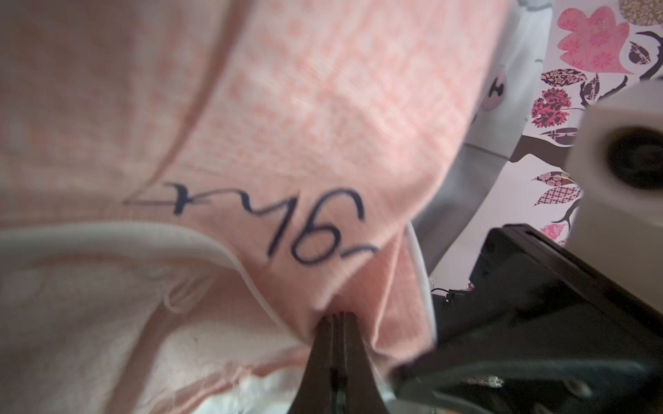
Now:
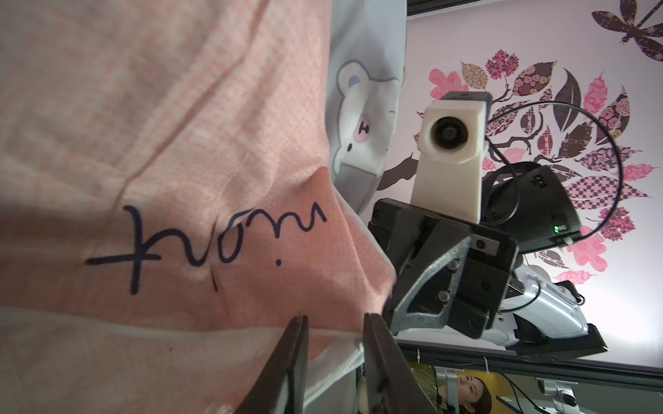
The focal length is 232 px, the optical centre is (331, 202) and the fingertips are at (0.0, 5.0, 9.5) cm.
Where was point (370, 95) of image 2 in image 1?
[511, 35]
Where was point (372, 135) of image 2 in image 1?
[507, 98]
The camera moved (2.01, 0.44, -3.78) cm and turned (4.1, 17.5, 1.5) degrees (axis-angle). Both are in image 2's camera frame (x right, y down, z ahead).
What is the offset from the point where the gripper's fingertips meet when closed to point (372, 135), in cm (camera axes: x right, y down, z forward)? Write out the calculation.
Same point in image 1: (507, 98)
Lens distortion: small
With the camera's turn undone = (507, 98) rotated by (-4.1, -17.5, -1.5) degrees = (409, 128)
Parallax in x = 409 - 372 = 37 px
Pixels from centre = 409 - 331 = 78 px
Depth = (focal length · move right - pixels from centre · move ahead) / parallax = (232 · 2.01 - 78 · (-3.78)) / 37 = (466.32 - (-294.84)) / 37 = 761.16 / 37 = 20.6 cm
Right of the camera ≈ 3.6 cm
Down from the camera ≈ -5.6 cm
From the fingertips = (right, down, depth) - fingertips = (3.6, -5.6, 20.6) - (0.0, 5.0, 9.5) = (3.6, -10.6, 11.1) cm
Between the fingers? no
